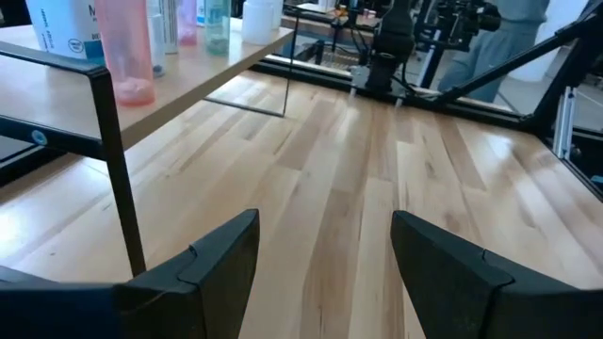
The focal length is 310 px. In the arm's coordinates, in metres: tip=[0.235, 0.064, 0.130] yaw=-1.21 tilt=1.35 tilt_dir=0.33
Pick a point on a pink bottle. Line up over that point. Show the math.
Pink bottle: at (122, 47)
Where the gripper would land: below the picture
Gap right in the picture: about -0.113 m
Gap up in the picture: about 0.089 m
Picture right, in the arm's axes = (cos(yaw), sin(yaw)) = (cos(-1.21), sin(-1.21)) = (0.353, -0.936)
Picture up, in the arm's axes = (-sin(yaw), cos(yaw)) = (0.936, 0.353)
Move = gap right * picture right + gap up * picture up = -0.113 * (0.353, -0.936) + 0.089 * (0.936, 0.353) = (0.043, 0.137) m
Target = tip + move = (0.235, 0.064) + (0.043, 0.137) = (0.278, 0.201) m
Distance to move = sqrt(0.043^2 + 0.137^2) = 0.144 m
Lined up before the move (within 0.02 m)? 0.144 >= 0.02, so no
